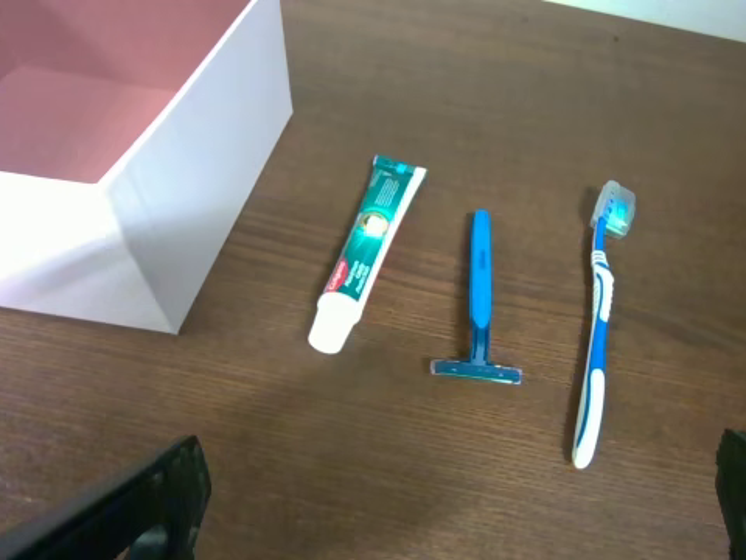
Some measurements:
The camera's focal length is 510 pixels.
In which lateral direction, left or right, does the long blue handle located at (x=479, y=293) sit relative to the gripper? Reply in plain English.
Pretty sure it's right.
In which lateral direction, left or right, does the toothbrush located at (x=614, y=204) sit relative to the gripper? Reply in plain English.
Pretty sure it's right.
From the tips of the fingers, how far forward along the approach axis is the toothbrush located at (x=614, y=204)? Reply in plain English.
Close to 240 mm.
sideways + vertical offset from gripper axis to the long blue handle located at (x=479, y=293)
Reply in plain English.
Shift 14 mm right and 44 mm down.
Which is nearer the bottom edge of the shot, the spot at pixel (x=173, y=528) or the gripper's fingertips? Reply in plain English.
The spot at pixel (x=173, y=528) is nearer the bottom of the shot than the gripper's fingertips.
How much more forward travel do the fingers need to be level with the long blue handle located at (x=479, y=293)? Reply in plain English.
Roughly 161 mm.
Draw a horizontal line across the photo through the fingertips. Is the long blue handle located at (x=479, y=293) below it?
No.
